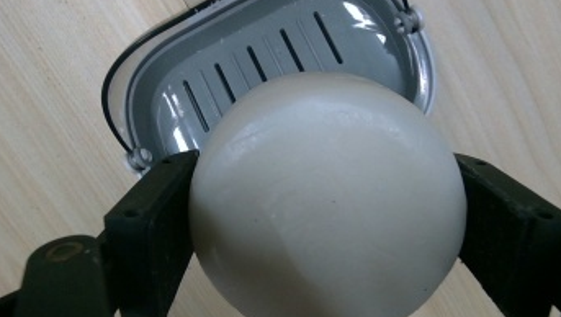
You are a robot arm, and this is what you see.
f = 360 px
Work out how far the spot at [211, 286] is from the camera's viewpoint. Measure in millimeters. Answer in JSON.
Answer: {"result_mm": 210}
Work out how far the spot at [473, 227] is from the camera's viewpoint. Measure in millimeters. Answer in JSON.
Answer: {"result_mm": 82}
Work out how far the spot at [35, 195] is from the camera's viewpoint. Measure in millimeters. Answer in JSON.
Answer: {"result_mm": 200}
Work out how far the spot at [280, 286] is from the camera's viewpoint. Measure in millimeters. Answer in JSON.
Answer: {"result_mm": 80}
